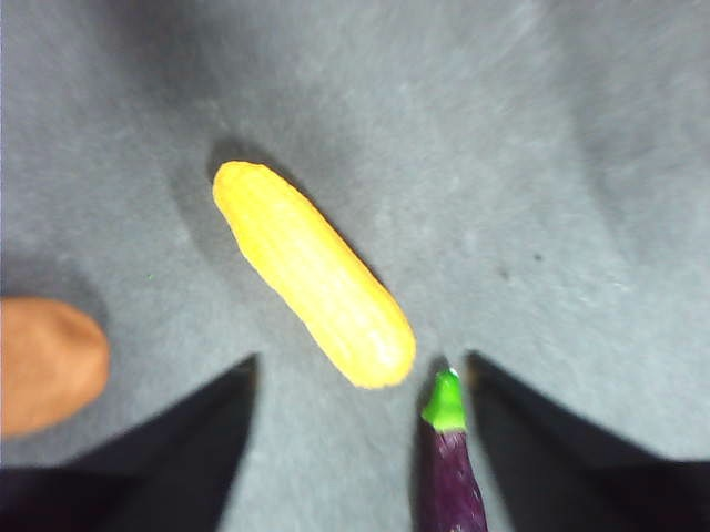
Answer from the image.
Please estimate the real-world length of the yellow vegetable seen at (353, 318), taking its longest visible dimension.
0.135 m
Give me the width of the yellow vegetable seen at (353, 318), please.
0.041 m
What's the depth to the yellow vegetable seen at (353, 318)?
0.239 m
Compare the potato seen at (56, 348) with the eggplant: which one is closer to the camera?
the potato
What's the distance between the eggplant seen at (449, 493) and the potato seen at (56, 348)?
0.195 m
